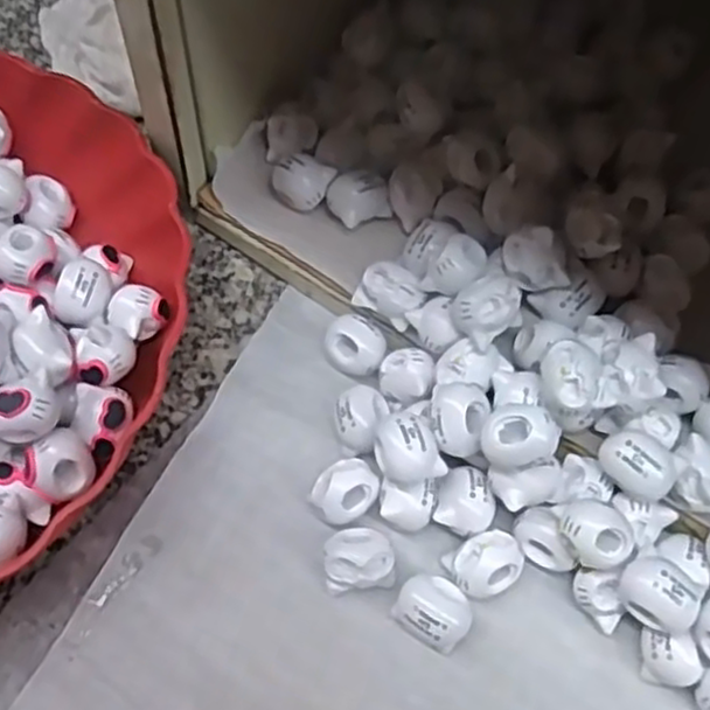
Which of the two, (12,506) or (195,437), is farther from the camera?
(195,437)

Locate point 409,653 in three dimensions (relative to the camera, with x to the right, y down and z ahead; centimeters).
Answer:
(1.9, 10.3, 28.4)

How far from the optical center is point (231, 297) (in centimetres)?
35.6

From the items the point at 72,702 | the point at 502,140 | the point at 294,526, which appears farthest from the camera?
the point at 502,140

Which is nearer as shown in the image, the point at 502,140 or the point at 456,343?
the point at 456,343

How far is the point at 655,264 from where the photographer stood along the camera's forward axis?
13.03 inches

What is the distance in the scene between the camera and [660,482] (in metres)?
0.281

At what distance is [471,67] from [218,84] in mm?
116

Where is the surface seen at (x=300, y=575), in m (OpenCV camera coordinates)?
(-0.020, 0.079, 0.297)

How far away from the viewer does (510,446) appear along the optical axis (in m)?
0.276

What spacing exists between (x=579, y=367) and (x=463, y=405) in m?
0.041

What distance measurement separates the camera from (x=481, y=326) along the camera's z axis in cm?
29.6

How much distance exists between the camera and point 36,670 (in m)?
0.278

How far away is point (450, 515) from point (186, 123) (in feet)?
0.582

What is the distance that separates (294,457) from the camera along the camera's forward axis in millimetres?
319

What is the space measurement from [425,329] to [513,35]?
0.153m

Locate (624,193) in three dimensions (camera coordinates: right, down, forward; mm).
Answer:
(110, -66, 343)

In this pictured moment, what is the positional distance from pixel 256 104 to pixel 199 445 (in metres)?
0.145

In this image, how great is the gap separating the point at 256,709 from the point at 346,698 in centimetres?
3.0

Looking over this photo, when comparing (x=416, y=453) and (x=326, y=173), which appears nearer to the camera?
(x=416, y=453)

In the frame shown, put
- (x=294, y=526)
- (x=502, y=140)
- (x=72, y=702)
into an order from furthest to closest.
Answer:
(x=502, y=140) → (x=294, y=526) → (x=72, y=702)

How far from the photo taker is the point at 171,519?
0.993 feet

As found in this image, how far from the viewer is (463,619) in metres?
0.281
